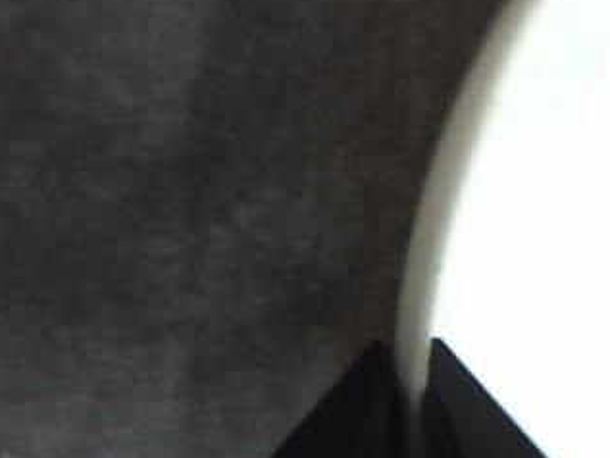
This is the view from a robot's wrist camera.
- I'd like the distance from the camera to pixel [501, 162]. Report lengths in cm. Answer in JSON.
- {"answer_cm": 13.3}
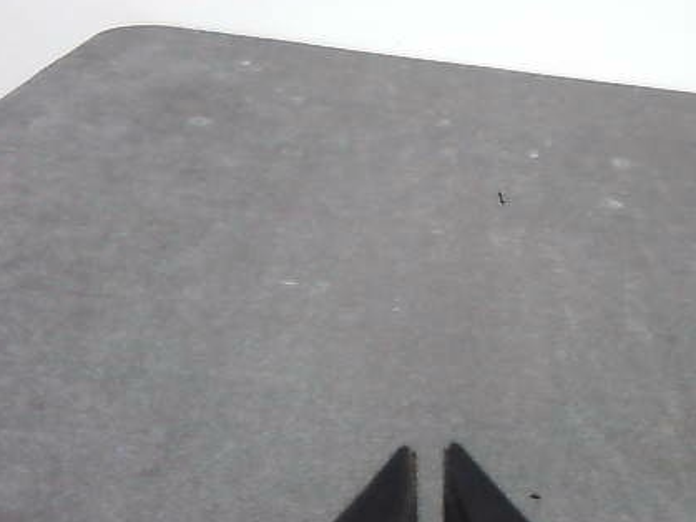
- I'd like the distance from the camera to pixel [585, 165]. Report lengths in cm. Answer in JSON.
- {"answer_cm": 53.2}
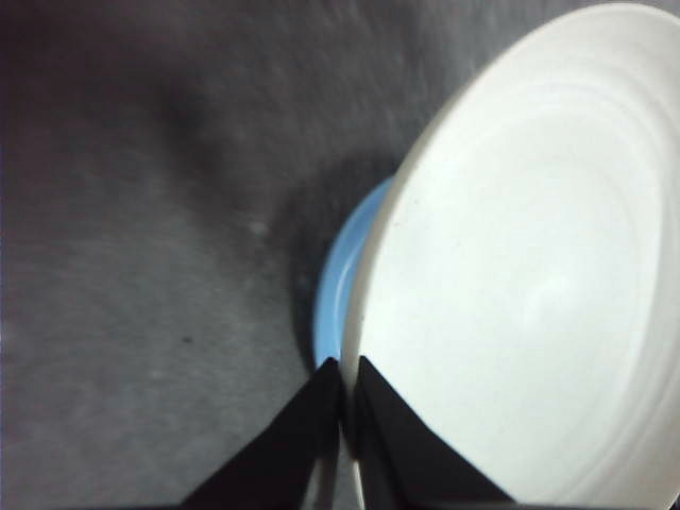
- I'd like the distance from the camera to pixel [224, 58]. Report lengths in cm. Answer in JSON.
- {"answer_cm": 25.6}
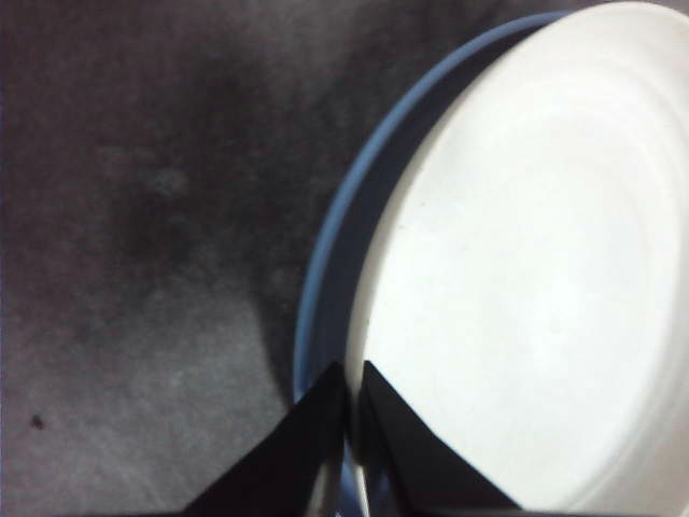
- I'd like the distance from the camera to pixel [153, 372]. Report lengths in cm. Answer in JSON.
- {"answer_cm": 13.7}
